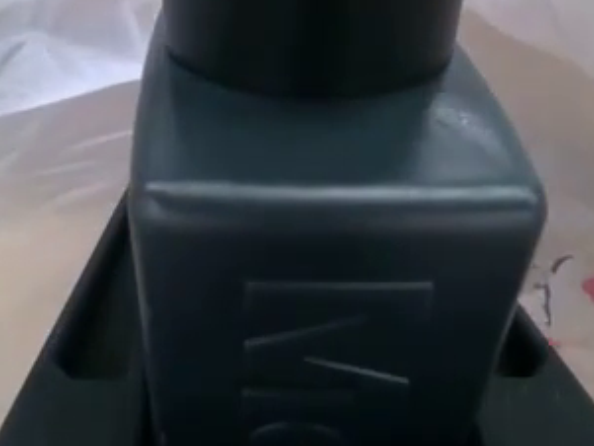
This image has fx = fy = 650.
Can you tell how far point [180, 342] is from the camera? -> It's about 0.062 m away.
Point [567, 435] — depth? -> Maybe 0.076 m.
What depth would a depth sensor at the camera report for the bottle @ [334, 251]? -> I'd say 0.057 m.
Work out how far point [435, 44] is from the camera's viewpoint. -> About 0.068 m.
